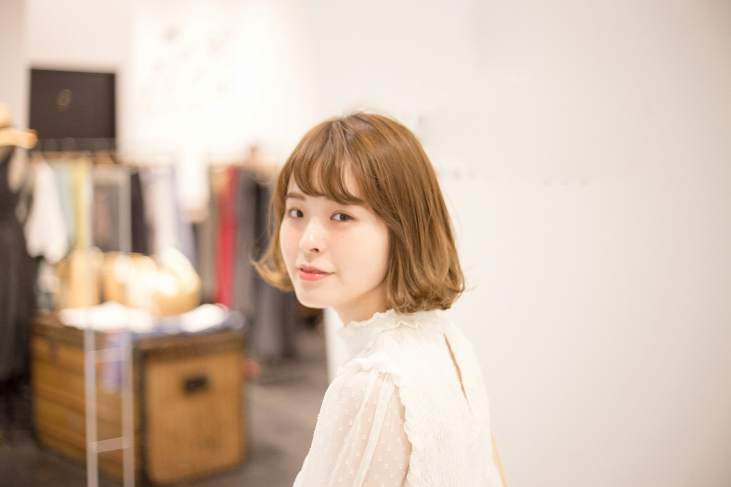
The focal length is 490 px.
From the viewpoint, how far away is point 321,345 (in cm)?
568

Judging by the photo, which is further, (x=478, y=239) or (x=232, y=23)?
(x=232, y=23)

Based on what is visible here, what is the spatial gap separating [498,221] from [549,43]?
1.19 feet

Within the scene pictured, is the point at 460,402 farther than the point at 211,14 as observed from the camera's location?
No

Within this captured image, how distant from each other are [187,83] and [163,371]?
2682 mm

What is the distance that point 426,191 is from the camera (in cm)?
85

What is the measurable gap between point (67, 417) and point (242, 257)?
1516 mm

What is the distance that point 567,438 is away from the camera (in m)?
0.96

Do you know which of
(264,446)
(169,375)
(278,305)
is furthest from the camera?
(278,305)

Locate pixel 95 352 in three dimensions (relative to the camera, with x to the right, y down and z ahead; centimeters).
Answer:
(-146, 59, 266)

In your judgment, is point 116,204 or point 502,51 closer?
point 502,51

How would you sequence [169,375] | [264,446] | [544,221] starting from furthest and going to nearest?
1. [264,446]
2. [169,375]
3. [544,221]

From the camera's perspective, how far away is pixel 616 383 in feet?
2.91

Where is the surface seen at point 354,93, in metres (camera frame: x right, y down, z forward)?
(-0.03, -0.41, 1.36)

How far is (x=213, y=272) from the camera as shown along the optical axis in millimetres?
3947

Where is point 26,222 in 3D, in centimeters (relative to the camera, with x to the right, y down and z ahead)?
(-204, -13, 296)

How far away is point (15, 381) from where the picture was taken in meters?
2.73

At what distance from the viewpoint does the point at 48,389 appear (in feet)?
9.51

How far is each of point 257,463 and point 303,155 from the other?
2.68 m

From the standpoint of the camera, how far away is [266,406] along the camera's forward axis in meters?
3.88

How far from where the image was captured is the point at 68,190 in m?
3.16

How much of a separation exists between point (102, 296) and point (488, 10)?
2701mm

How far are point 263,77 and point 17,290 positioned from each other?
7.68 feet
